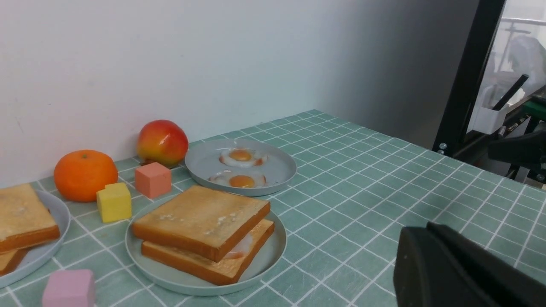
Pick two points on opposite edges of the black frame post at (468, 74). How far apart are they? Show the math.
True size ≈ 5.0 cm
Edge pixels: (457, 71), (481, 79)
Size in the image = √((481 - 457)² + (79 - 71)²) = 25 px
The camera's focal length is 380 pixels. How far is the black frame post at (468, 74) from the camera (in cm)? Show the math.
Depth = focal length × true size / size in the image = 380 × 5.0 / 25 = 76.0 cm
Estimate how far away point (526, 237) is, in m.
0.564
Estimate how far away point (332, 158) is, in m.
0.748
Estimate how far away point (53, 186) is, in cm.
53.4
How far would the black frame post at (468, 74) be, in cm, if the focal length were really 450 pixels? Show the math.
Depth = focal length × true size / size in the image = 450 × 5.0 / 25 = 90.0 cm
